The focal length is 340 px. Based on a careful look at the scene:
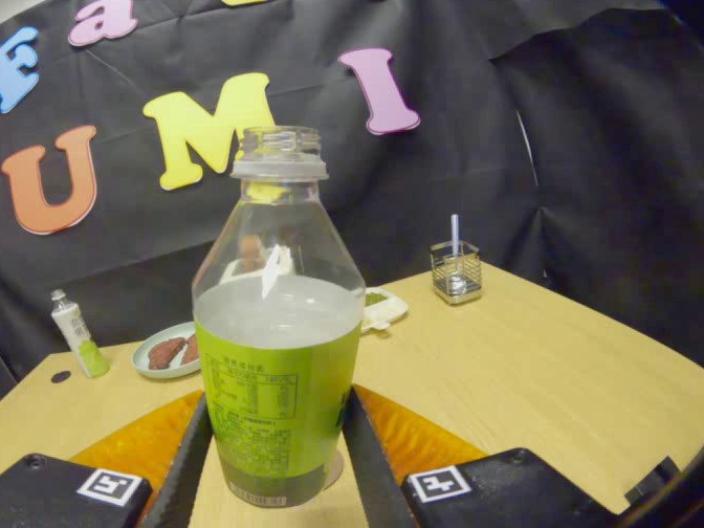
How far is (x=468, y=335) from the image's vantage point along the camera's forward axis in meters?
0.49

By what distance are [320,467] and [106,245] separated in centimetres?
79.7

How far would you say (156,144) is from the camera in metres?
0.67

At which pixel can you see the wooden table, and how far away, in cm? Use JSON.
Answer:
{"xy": [543, 379], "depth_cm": 34.0}

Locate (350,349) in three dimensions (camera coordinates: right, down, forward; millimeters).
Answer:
(0, 33, 111)

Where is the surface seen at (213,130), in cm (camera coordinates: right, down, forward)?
(-31.9, -37.4, 70.4)

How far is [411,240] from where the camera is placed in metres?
0.88

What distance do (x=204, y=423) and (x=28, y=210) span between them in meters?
0.90

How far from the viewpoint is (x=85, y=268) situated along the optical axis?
639 millimetres

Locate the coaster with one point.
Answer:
(336,469)

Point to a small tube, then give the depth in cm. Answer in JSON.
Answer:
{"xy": [80, 334], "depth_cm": 46.1}

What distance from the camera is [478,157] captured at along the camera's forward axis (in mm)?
863

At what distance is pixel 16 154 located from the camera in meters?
0.50

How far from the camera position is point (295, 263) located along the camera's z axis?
0.10 meters

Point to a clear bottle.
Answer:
(275, 336)

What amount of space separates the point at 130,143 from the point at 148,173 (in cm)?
11.0

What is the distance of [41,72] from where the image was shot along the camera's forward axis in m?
0.47

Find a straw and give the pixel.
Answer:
(455, 235)

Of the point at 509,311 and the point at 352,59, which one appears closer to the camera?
the point at 509,311

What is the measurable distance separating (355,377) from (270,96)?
73.9 centimetres

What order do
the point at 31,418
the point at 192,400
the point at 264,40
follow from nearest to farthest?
the point at 192,400 < the point at 31,418 < the point at 264,40

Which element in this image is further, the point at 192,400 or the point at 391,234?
the point at 391,234
